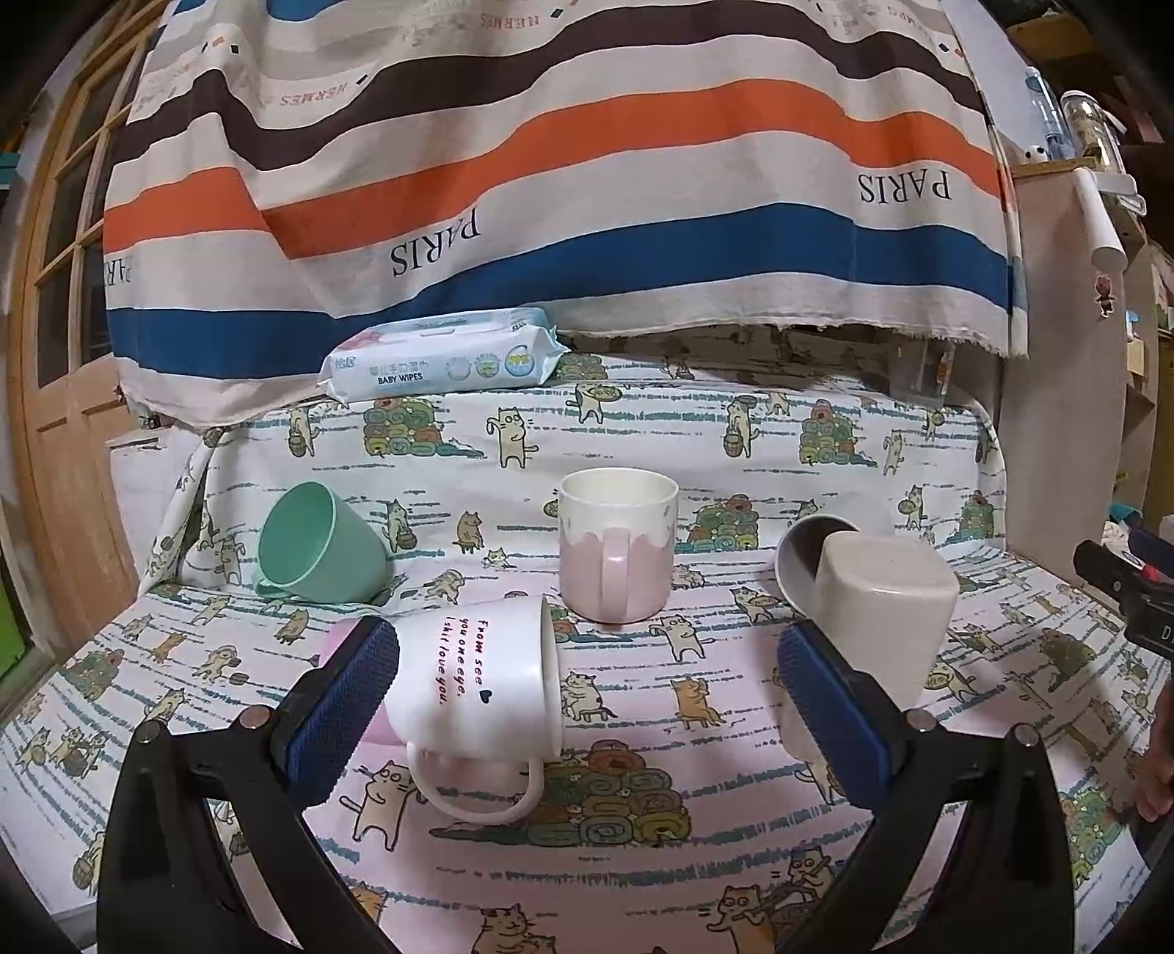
Wiping the photo from its right edge toward its left edge, which gets reached sooner, the green cup or the pink-and-white mug @ 617,514?
The pink-and-white mug.
If the pink-and-white mug @ 617,514 were slid straight toward the green cup, would it move left or right across the image?
Left.
To stretch a string straight from the camera to one object, which needs the shorter string, the white mug @ 475,690 or the green cup?
The white mug.
